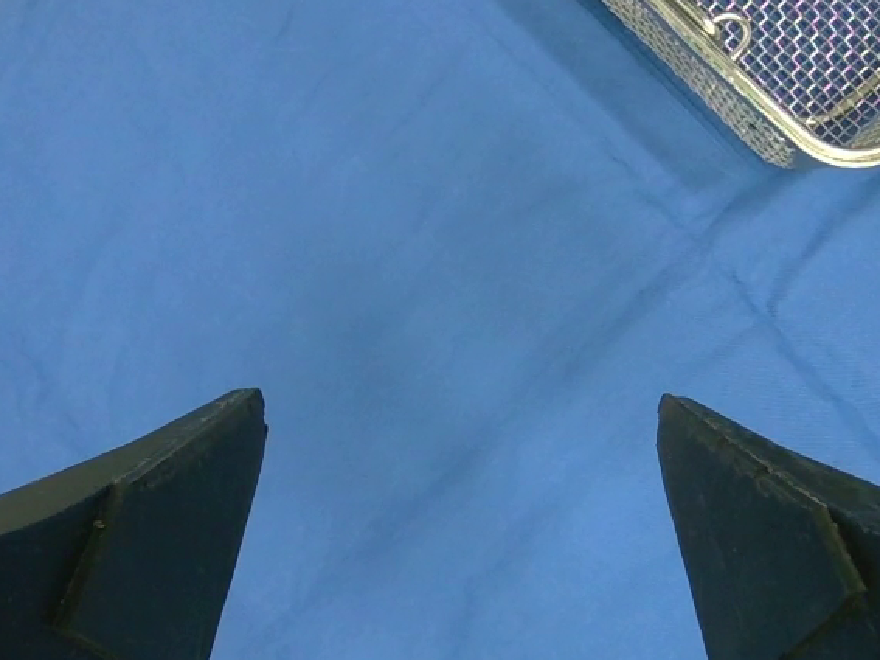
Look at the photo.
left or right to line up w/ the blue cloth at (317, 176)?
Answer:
left
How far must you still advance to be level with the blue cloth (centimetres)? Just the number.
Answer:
19.2
